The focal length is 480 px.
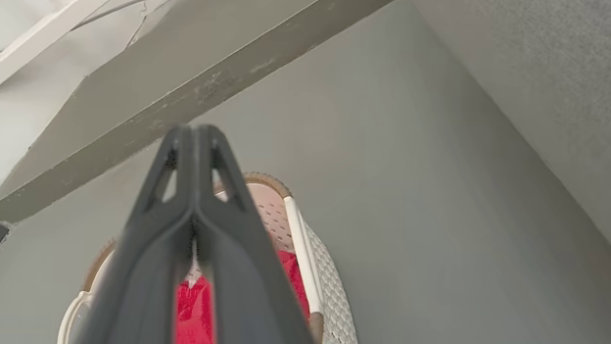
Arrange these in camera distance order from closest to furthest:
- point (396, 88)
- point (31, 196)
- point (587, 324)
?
1. point (587, 324)
2. point (396, 88)
3. point (31, 196)

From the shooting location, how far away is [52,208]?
0.921 m

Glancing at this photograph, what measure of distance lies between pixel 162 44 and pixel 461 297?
67.6 centimetres

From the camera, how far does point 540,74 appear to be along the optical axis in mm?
302

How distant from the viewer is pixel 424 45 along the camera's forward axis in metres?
0.670

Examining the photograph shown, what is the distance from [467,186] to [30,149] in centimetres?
84.2

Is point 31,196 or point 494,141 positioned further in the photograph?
point 31,196

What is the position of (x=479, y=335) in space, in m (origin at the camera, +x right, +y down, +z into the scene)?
(0.144, 0.137, 0.481)

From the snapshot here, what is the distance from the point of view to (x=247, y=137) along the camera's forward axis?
743 millimetres

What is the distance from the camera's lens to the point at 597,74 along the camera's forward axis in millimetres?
250

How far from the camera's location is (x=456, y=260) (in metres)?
0.522

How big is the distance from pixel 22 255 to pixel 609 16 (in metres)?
0.975

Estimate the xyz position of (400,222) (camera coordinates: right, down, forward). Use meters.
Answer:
(0.098, 0.052, 0.564)

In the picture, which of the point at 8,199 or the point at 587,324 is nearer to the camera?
the point at 587,324

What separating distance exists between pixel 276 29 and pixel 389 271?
392 millimetres

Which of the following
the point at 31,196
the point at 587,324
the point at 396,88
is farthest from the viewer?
the point at 31,196

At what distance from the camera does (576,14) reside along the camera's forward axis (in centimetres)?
25.1

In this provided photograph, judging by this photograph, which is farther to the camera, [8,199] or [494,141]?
[8,199]

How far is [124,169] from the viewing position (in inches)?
34.00

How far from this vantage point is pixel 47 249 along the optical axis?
2.797 ft

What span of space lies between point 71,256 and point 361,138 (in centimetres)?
54.0

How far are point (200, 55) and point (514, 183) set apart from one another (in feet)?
1.645

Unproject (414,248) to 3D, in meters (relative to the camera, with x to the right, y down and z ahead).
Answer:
(0.107, 0.075, 0.545)
